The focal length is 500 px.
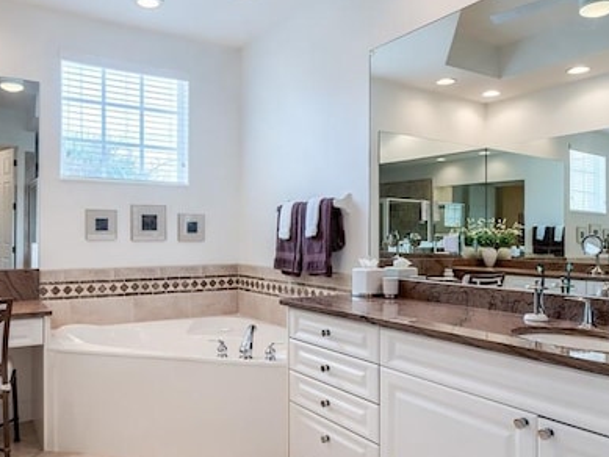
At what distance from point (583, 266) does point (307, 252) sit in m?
1.40

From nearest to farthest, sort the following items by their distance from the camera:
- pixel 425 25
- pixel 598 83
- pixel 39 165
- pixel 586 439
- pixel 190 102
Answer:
1. pixel 586 439
2. pixel 598 83
3. pixel 425 25
4. pixel 39 165
5. pixel 190 102

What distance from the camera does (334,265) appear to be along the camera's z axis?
2870 mm

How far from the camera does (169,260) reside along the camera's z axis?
3468 millimetres

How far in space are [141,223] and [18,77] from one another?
117cm

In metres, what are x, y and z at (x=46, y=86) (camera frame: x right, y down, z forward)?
(-1.63, -0.89, 3.03)

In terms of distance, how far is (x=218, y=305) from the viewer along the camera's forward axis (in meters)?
3.64

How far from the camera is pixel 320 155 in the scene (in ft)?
9.92

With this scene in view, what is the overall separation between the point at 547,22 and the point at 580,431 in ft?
4.83

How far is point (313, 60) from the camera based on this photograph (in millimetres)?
3082

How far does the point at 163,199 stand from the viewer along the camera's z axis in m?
3.45

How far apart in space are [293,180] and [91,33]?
163cm

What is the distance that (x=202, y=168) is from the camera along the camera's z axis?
3620mm

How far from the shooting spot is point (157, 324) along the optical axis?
10.8 feet

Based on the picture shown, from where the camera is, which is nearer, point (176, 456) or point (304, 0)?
point (176, 456)

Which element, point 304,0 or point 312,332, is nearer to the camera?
point 312,332

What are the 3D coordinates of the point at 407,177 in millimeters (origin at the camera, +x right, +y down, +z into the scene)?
(493, -246, 2535)

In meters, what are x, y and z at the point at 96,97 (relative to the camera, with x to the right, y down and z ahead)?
(-1.38, -0.86, 3.22)

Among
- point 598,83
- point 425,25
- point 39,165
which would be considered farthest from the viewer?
point 39,165

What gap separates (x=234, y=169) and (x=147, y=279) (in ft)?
3.40

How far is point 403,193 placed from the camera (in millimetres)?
2558

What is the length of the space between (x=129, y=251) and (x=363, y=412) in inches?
81.1

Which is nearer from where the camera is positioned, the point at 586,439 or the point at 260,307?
the point at 586,439
